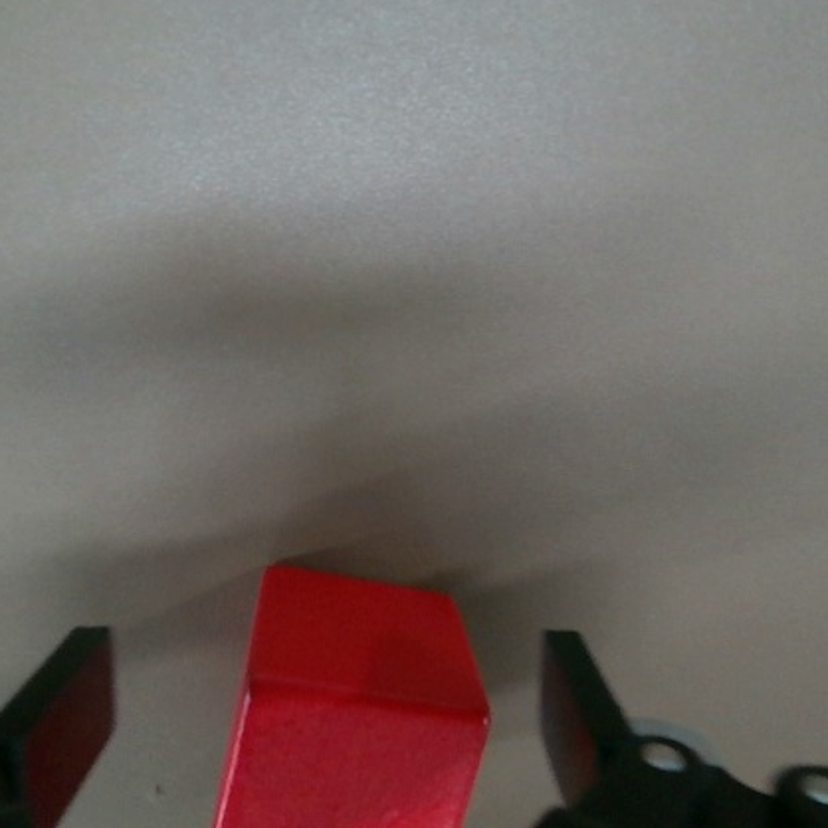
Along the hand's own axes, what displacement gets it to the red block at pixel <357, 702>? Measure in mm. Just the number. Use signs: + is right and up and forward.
(7, -2, -17)

